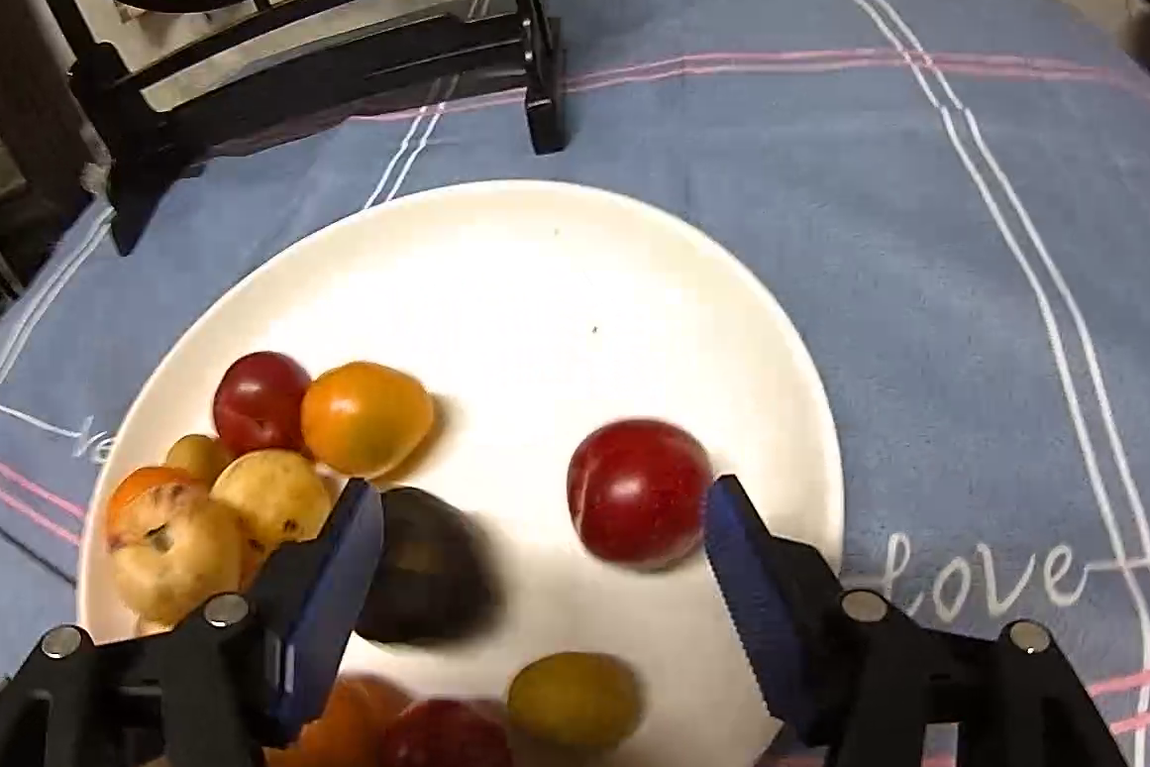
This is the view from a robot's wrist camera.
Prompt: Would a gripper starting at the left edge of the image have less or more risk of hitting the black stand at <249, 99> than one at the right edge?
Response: more

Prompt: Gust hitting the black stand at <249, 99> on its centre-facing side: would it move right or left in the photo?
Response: left

